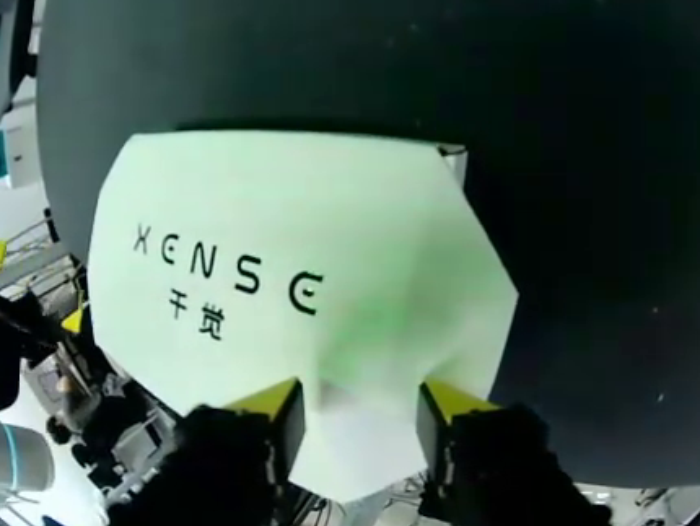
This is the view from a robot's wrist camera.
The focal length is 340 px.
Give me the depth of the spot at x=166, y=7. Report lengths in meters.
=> 0.175
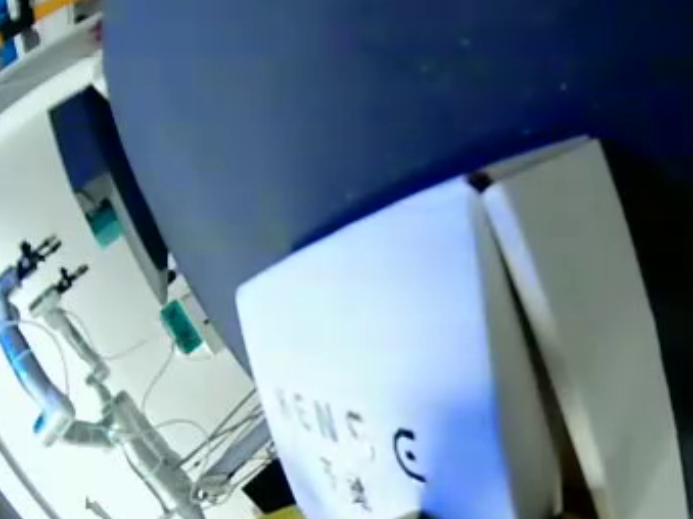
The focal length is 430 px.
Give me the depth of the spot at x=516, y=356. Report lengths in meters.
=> 0.073
